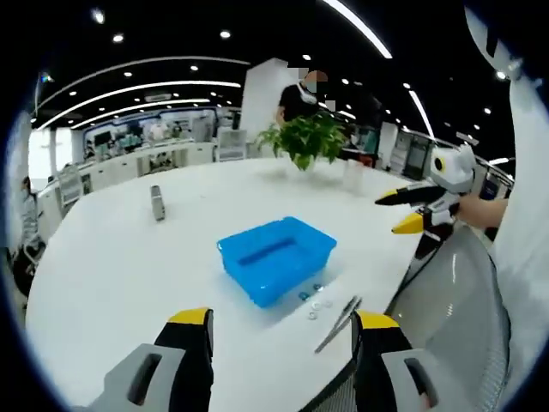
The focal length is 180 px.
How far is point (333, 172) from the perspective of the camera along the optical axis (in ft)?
3.49

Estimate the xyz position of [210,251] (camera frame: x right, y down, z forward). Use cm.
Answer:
(-14.4, 5.5, 32.5)

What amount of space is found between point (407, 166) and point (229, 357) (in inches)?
228.72

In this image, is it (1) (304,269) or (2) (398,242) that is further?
(2) (398,242)

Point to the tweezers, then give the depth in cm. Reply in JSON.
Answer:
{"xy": [339, 323], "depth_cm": 21.7}

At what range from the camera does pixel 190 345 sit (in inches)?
2.41

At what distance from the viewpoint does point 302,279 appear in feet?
0.91

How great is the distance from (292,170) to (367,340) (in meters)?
0.99

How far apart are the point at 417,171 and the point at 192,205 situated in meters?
5.62

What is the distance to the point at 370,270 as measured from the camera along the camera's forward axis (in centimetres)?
31.8

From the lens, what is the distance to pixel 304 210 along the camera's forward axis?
0.53 m

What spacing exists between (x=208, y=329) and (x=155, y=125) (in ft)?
18.18

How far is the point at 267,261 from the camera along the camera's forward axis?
31.6 cm

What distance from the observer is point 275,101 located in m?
2.62

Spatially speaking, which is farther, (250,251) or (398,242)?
(398,242)

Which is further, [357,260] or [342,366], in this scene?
[357,260]

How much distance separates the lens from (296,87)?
1.33 meters

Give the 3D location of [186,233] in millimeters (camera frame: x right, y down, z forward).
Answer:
(-224, 24, 368)
